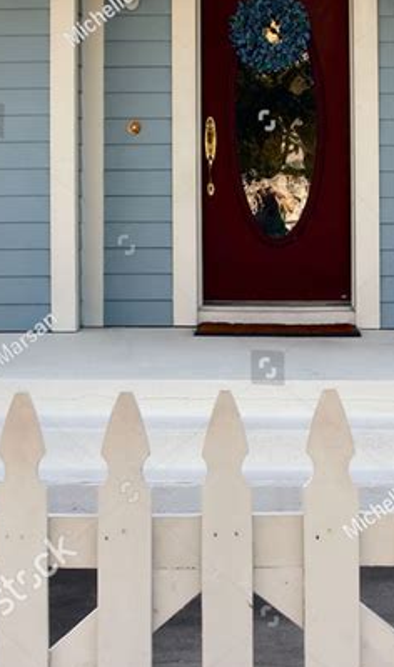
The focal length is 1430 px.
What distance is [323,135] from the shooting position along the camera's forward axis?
842cm

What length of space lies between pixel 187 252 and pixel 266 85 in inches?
43.4

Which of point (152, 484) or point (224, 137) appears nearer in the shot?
point (152, 484)

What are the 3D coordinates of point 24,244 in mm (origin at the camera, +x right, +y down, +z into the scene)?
(-975, -503, 8174)

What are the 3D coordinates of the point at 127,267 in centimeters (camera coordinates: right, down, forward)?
(-40, -38, 831)

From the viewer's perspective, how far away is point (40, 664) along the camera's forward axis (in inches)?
92.3

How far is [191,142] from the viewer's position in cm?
829

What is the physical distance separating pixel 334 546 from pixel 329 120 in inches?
250

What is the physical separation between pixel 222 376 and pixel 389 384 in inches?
28.9

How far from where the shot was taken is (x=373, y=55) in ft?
26.9

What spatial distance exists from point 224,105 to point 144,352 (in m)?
2.04

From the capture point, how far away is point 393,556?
2315mm

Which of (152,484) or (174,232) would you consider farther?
(174,232)

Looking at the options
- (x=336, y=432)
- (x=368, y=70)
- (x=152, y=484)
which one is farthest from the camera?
(x=368, y=70)

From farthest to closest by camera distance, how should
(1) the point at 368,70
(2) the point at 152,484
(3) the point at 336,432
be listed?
1. (1) the point at 368,70
2. (2) the point at 152,484
3. (3) the point at 336,432

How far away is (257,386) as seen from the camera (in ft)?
19.7

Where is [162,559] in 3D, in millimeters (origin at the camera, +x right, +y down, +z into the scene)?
(-57, 373, 2347)

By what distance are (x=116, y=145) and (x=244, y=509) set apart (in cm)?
620

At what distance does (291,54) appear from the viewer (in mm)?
8344

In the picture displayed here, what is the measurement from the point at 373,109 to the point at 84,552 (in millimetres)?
6203

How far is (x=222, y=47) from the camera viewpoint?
8.41 metres

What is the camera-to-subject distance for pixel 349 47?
8.35 meters
